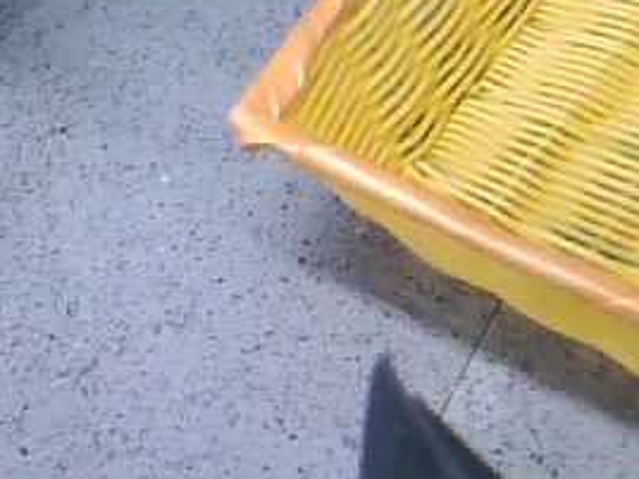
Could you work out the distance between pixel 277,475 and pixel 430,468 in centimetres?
approx. 25.5 cm
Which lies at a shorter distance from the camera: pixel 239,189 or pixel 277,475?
pixel 277,475
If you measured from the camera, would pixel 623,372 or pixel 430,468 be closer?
pixel 430,468
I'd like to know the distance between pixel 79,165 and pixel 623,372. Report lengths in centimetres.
approx. 19.0 cm
